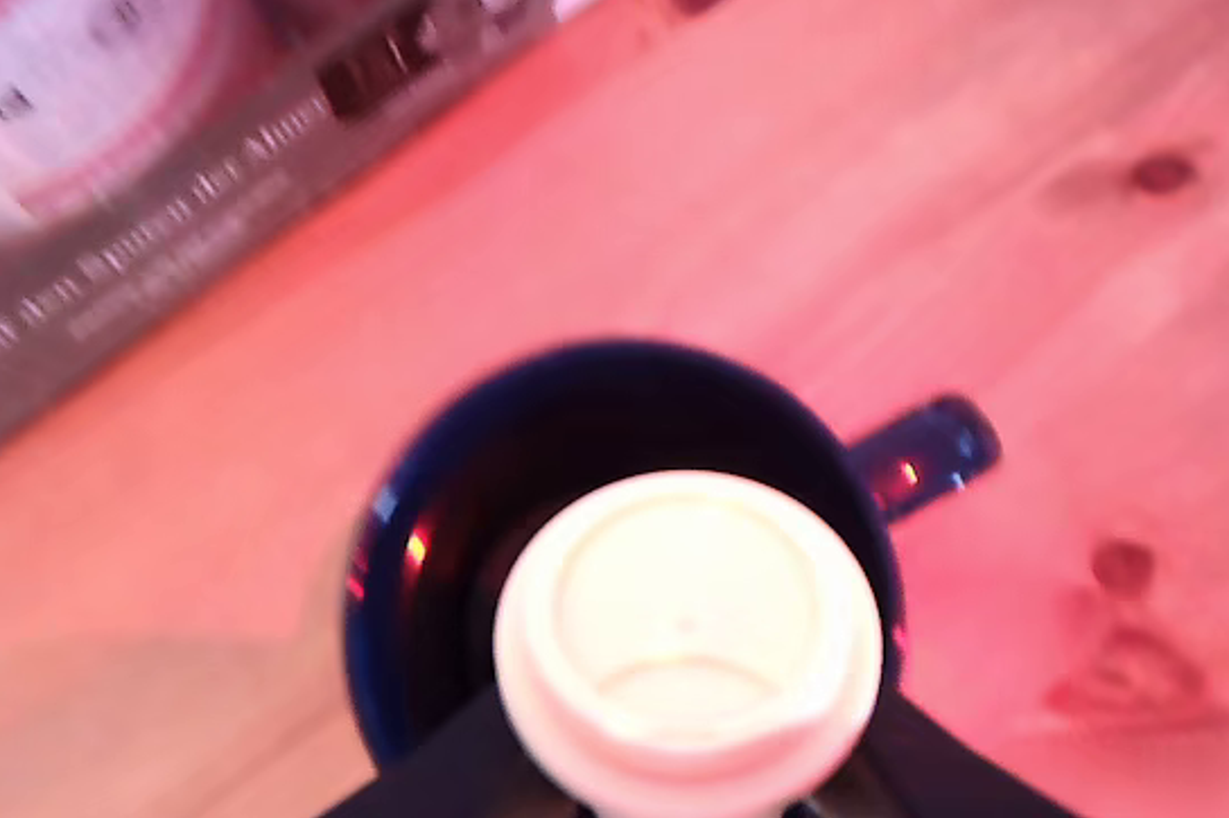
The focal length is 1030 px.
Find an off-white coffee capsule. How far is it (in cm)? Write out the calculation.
Position in the image: (687, 645)
Endpoints: (555, 518), (819, 782)
Size in pixels = sqrt((819 - 555)^2 + (782 - 518)^2) = 373 px
Actual size ≈ 3.4 cm
Distance from the camera = focal length * actual size / size in pixels = 1030 * 3.4 / 373 = 9.4 cm
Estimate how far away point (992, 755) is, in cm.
23.8
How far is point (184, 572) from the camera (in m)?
0.238
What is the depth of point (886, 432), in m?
0.170
